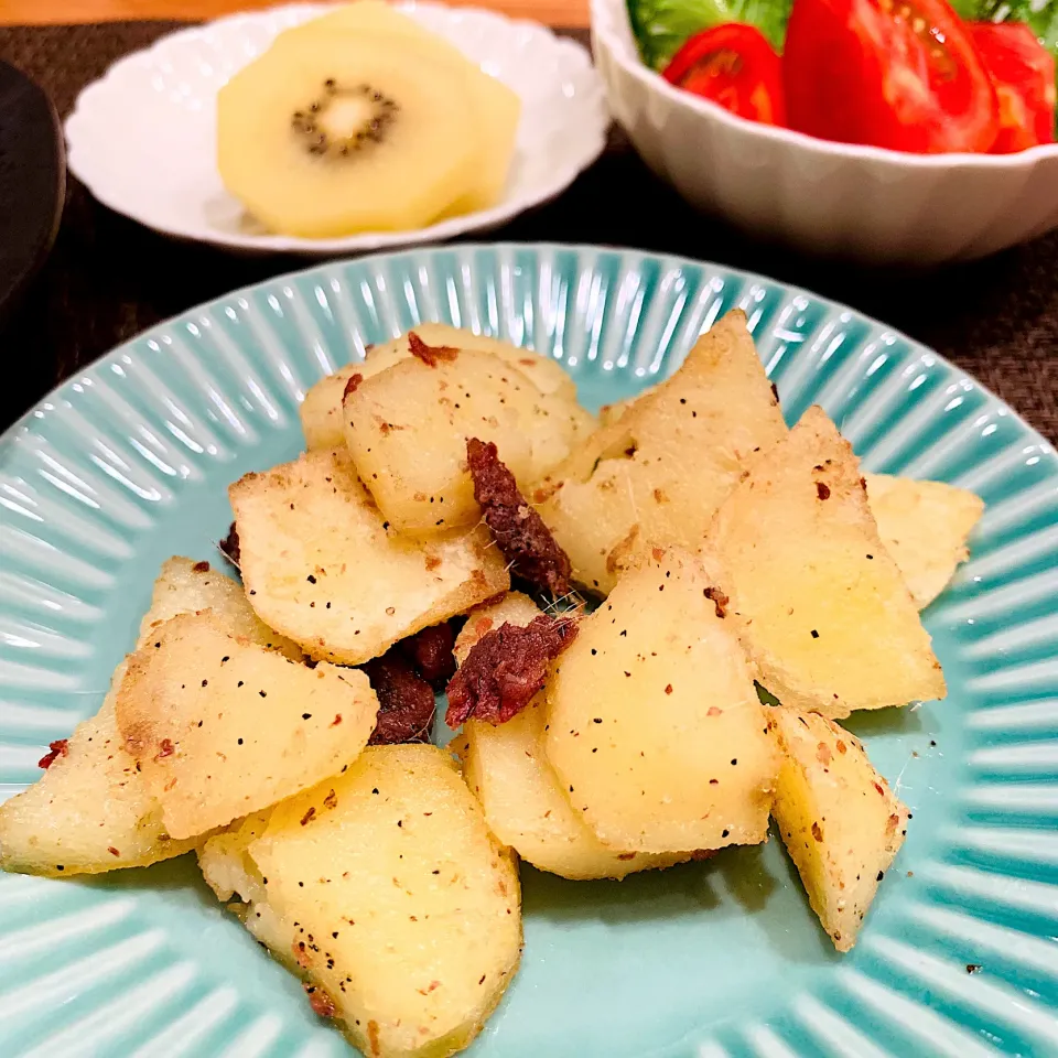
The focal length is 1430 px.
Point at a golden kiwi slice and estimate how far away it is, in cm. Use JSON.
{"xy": [345, 135], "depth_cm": 28.7}
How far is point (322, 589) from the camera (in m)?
0.201
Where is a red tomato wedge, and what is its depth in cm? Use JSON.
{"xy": [732, 72], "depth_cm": 27.7}
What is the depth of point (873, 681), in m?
0.200
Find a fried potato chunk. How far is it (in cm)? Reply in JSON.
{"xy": [820, 582], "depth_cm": 20.2}
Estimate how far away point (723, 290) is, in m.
0.255
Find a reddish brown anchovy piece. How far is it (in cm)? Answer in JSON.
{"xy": [516, 522], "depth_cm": 20.5}
